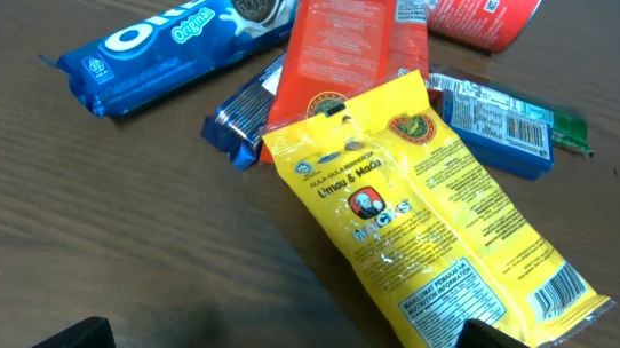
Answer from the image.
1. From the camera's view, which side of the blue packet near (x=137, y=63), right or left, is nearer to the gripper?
right
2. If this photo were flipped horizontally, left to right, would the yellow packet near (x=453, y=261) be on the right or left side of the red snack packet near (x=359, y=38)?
left
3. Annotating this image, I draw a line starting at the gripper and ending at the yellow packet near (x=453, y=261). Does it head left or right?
right
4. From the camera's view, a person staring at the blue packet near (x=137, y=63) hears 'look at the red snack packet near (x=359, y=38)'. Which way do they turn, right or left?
right
